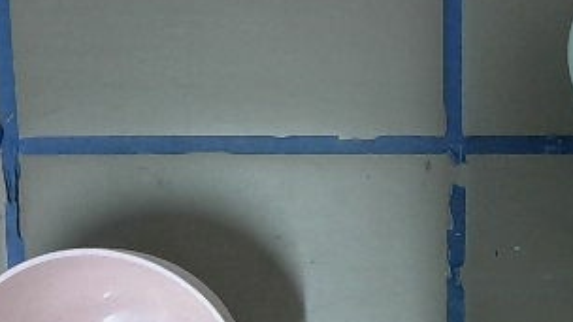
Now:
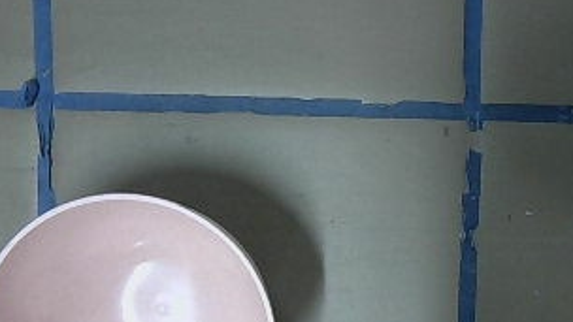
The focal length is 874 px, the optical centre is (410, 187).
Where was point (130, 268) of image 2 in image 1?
[102, 319]
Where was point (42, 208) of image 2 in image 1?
[10, 259]
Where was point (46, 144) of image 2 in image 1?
[13, 190]
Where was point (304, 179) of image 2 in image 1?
[281, 219]
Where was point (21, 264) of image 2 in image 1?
out of view
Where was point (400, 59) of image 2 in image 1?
[376, 91]
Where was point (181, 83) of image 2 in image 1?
[150, 124]
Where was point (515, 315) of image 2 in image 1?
out of view
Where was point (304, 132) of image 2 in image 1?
[279, 170]
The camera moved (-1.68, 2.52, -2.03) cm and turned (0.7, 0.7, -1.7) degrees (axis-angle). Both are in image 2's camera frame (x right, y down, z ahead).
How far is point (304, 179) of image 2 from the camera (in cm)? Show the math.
Same point in image 1: (281, 219)
Lens distortion: small
Corrected for the turn = (281, 219) rotated by (-0.7, -0.7, 1.7) degrees = (269, 226)
Shift in y = 226 - 179 = 47 px
Pixels from centre = 226 - 187 = 39 px
Depth = (focal length · move down - pixels from centre · move ahead) / shift = (874 · 2.52 - 39 · (-2.03)) / 47 = (2202.48 - (-79.17)) / 47 = 2281.65 / 47 = 48.5 cm
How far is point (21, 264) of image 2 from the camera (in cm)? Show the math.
Same point in image 1: out of view, so can't triangulate
Estimated depth ≈ 43.6 cm
